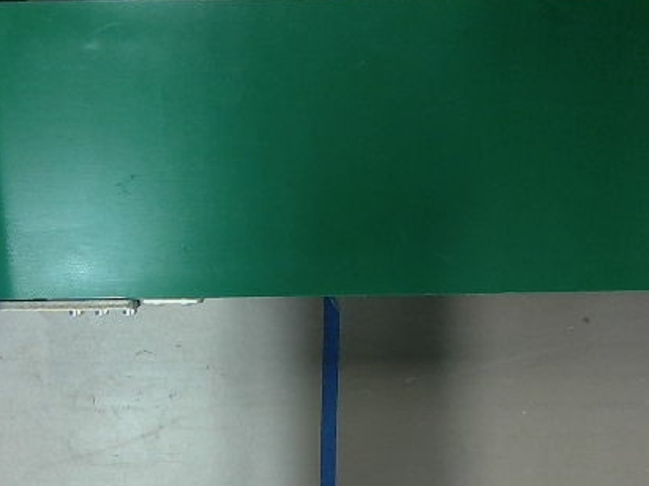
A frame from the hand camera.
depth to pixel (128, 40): 14.4 in.
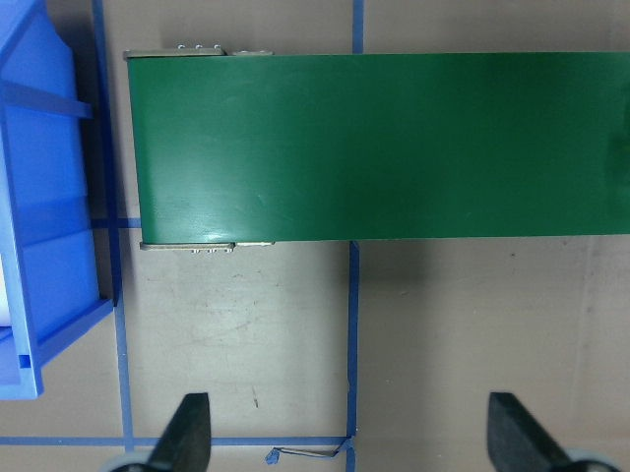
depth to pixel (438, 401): 19.2 in.
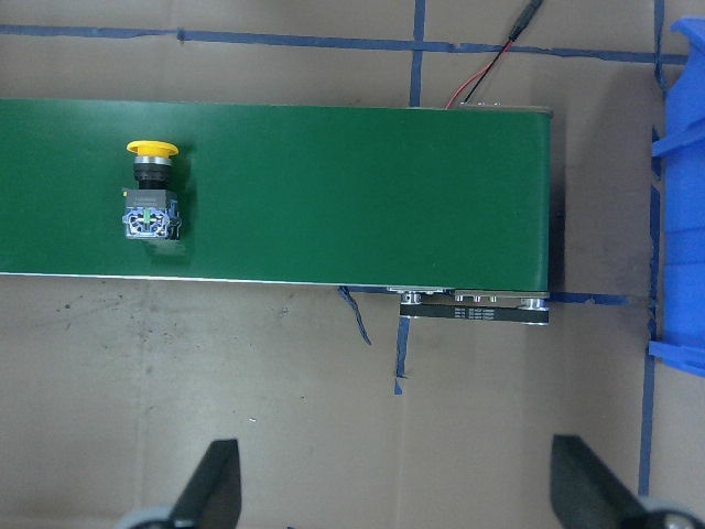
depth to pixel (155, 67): 19.9 in.
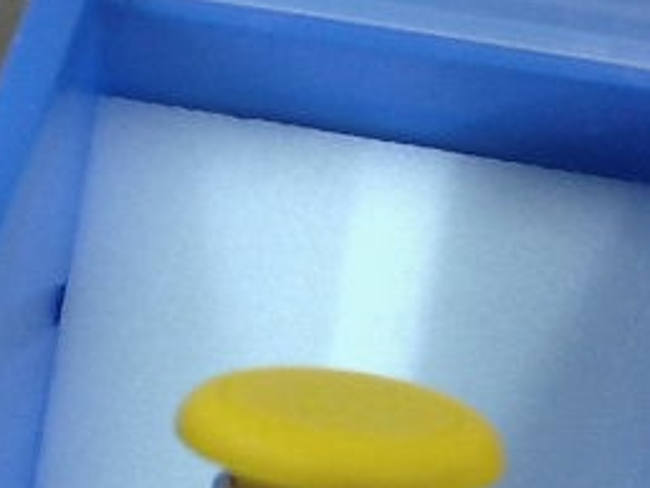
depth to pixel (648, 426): 12.9 in.
